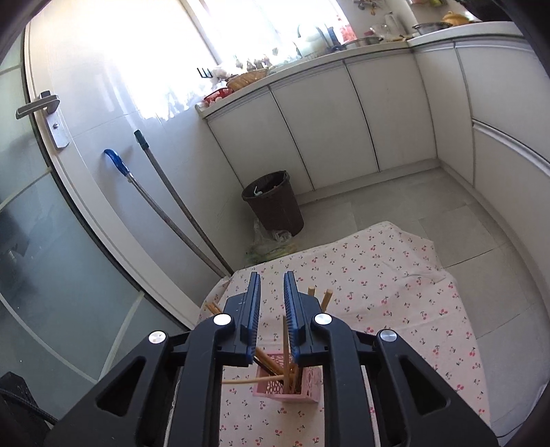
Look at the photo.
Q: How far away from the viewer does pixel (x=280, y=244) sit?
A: 1.028 m
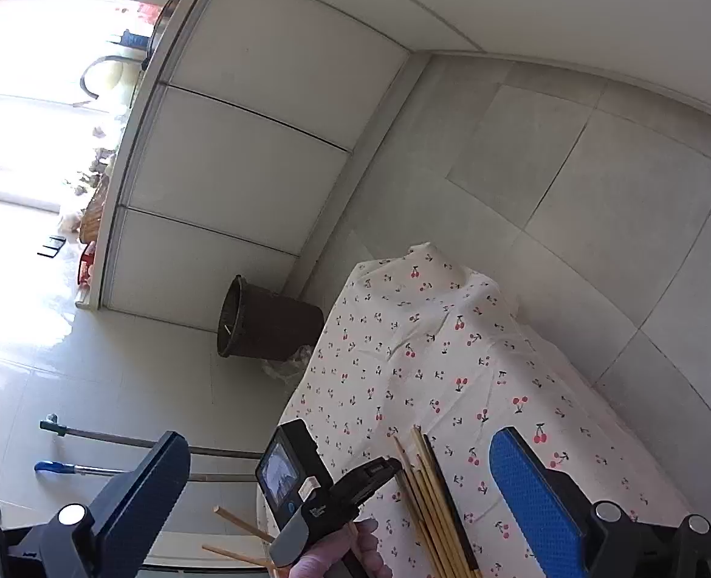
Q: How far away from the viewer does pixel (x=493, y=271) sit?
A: 0.694 m
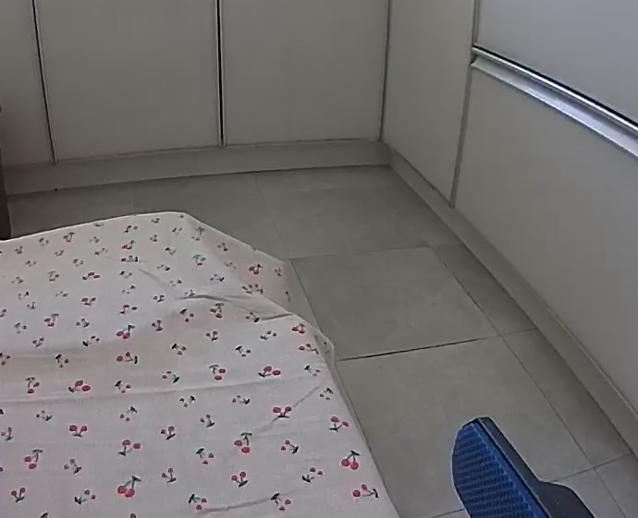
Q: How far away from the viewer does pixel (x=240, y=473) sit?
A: 0.360 m
